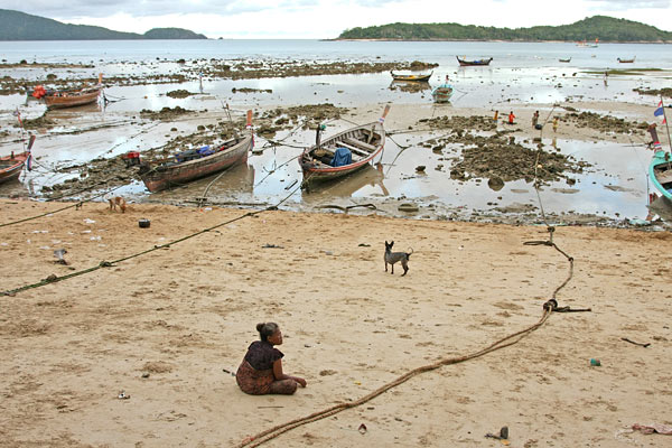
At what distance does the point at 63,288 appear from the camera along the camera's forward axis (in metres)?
8.82

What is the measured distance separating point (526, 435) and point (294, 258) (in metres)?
7.25

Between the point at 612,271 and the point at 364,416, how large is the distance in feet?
25.0

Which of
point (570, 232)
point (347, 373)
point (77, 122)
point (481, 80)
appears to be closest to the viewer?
point (347, 373)

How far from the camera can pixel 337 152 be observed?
64.1 ft

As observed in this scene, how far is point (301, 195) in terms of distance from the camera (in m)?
18.5

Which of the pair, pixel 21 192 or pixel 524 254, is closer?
pixel 524 254

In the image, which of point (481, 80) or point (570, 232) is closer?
point (570, 232)

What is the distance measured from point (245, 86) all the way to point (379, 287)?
4814 centimetres

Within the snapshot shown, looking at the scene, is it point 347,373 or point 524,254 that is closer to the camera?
point 347,373

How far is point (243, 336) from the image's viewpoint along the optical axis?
7121mm

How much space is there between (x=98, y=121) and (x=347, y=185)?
2113cm

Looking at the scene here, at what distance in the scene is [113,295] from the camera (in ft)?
28.4

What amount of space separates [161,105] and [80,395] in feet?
126

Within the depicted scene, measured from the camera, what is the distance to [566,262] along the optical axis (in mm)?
11156

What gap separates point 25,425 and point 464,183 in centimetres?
1683

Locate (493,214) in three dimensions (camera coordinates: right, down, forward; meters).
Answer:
(4.80, -0.29, 16.20)

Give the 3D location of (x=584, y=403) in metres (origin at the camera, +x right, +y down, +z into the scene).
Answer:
(2.55, 1.85, 5.46)

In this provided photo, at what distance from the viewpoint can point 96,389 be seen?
5.36m

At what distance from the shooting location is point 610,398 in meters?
5.59

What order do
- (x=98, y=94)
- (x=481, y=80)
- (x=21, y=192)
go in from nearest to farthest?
(x=21, y=192)
(x=98, y=94)
(x=481, y=80)

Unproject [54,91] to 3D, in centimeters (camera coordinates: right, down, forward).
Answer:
(-2279, -1074, 4297)

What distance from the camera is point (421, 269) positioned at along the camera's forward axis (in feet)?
35.2
